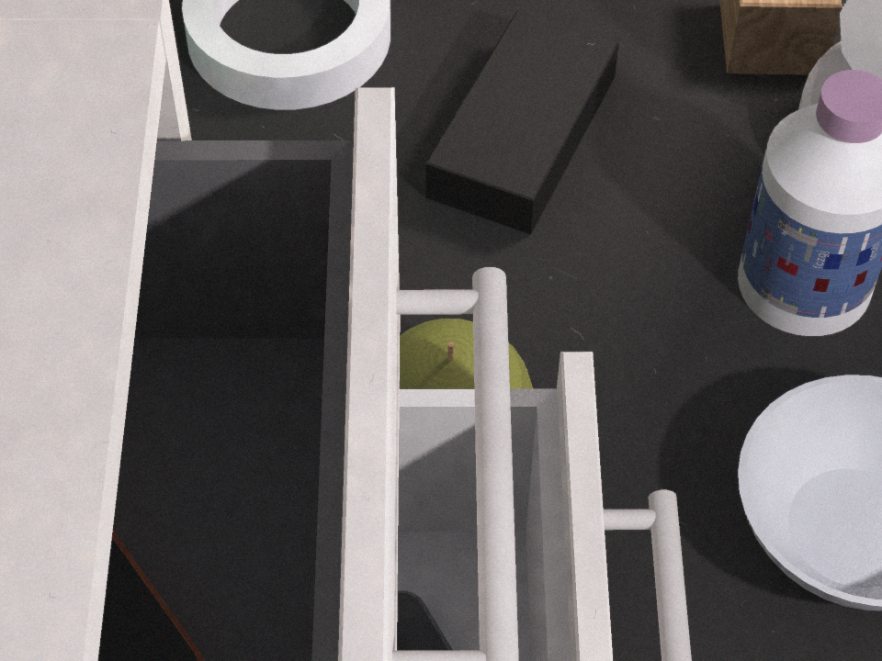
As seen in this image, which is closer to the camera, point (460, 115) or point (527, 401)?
point (527, 401)

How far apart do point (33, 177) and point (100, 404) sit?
80 mm

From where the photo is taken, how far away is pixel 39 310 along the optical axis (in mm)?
477

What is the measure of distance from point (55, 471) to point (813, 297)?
0.459 meters

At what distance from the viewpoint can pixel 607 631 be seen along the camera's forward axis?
60.2 centimetres

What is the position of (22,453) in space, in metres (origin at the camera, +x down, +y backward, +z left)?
(0.031, -0.452, 0.105)

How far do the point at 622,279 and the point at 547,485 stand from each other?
0.223 m

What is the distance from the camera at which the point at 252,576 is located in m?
0.588

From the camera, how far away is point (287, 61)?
2.989ft

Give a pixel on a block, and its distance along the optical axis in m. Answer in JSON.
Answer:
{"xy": [777, 34], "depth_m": 0.915}

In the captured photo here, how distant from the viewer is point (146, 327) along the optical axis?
2.090 feet

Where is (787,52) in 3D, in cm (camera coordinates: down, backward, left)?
(-14.3, -92.5, -17.8)

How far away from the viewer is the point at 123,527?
59.8cm

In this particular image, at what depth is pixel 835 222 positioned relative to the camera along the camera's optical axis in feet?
2.543

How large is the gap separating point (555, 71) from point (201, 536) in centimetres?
39.0

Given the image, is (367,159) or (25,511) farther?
(367,159)

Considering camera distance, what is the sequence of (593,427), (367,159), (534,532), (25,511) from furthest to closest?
(534,532), (593,427), (367,159), (25,511)

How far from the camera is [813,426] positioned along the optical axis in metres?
0.791
